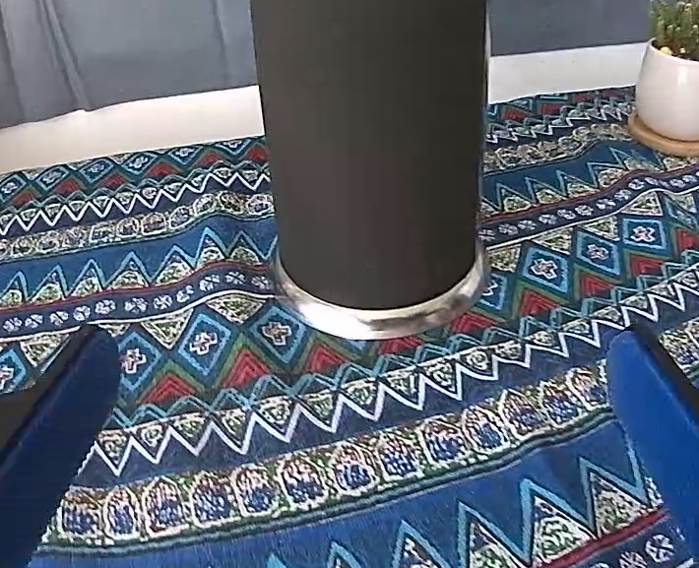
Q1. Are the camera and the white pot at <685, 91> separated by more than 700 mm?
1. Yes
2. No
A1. 2

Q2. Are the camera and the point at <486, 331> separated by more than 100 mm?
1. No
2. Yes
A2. 2

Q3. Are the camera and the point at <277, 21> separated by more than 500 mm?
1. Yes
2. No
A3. 2

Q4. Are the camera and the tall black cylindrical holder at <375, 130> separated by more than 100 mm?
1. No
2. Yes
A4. 2

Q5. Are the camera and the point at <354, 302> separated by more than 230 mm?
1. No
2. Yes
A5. 2

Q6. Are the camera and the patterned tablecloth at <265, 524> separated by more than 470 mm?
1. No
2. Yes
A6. 1

